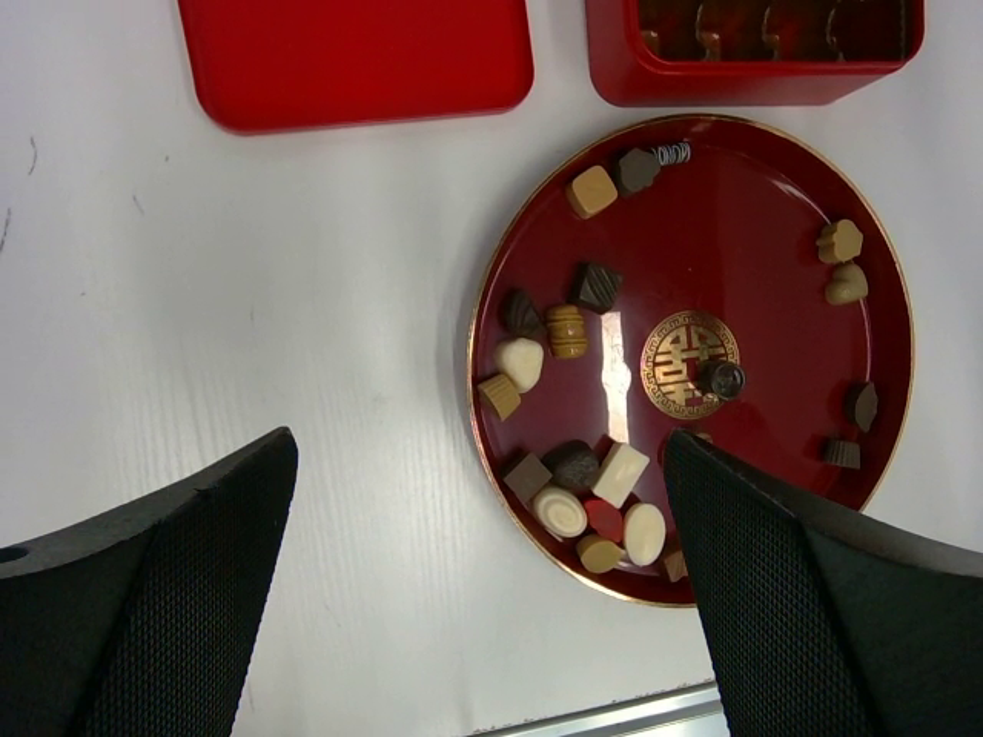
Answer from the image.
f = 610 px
Of left or right, which half of the picture contains the gold emblem?
Answer:
right
Would panning the wrist camera slightly left bring the gold emblem nearer the image centre?
Answer:
no
If you stood in front of the camera facing into its lens, which hand would be on the side of the round red plate at 714,241: left or right?
Answer:
left
